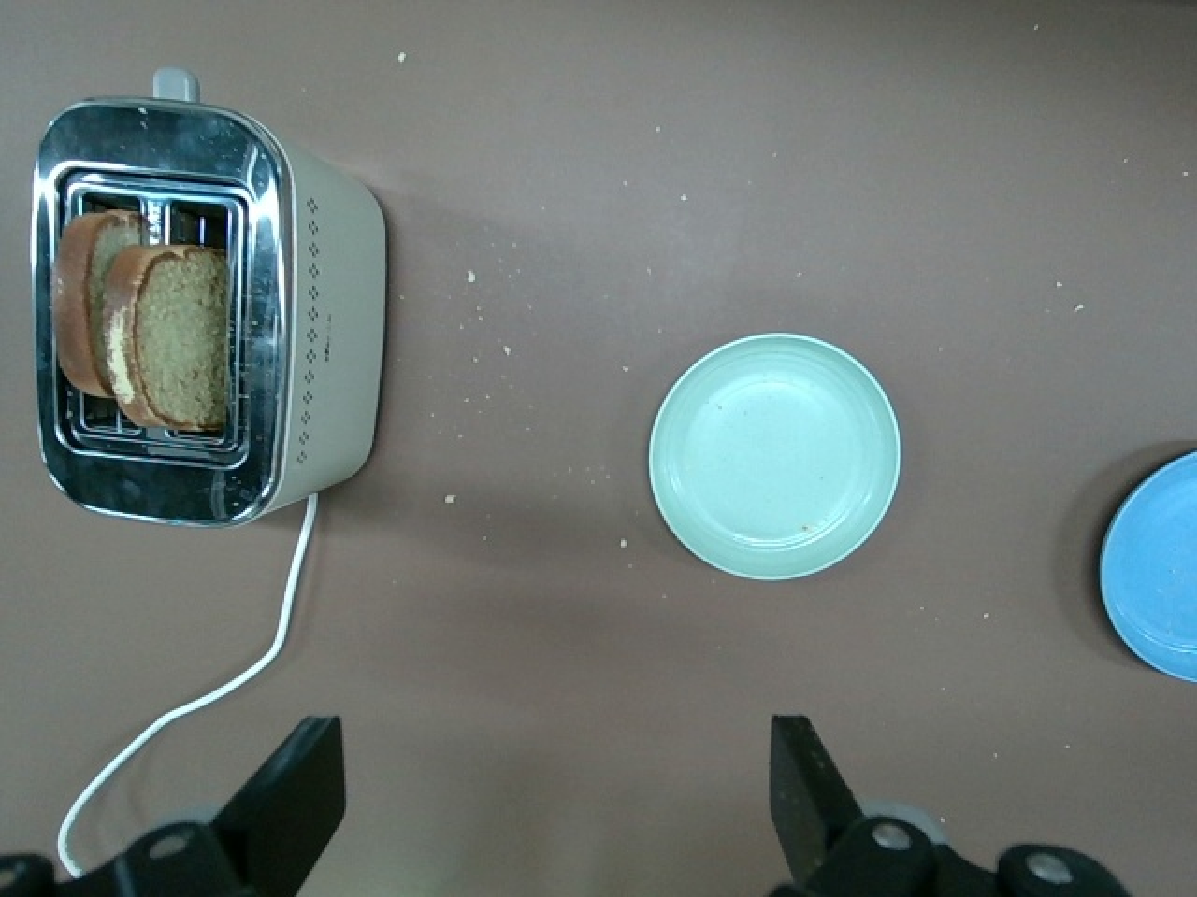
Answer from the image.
[INFO] camera proximity the plate seen at column 775, row 447 vs the bread seen at column 169, row 290: the bread
[INFO] depth to the toaster seen at column 210, row 178: 0.407 m
[INFO] the bread seen at column 169, row 290 span across: 0.071 m
[INFO] width of the plate seen at column 775, row 447: 0.196 m
